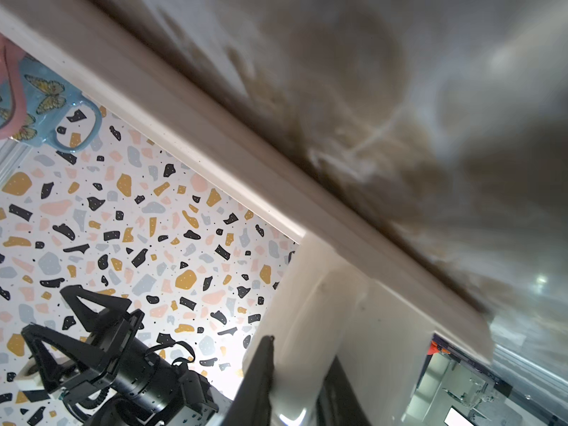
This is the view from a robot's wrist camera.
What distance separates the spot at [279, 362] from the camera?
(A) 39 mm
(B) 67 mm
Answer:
(B) 67 mm
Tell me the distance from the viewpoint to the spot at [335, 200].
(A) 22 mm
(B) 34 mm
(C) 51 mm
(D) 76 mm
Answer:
(D) 76 mm
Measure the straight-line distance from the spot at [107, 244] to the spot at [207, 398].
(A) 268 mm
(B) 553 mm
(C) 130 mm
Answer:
(B) 553 mm
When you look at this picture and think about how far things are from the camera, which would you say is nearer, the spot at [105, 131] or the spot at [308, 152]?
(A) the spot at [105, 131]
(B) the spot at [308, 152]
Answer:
(B) the spot at [308, 152]
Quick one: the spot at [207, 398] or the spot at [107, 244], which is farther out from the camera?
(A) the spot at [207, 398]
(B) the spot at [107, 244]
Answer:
(B) the spot at [107, 244]
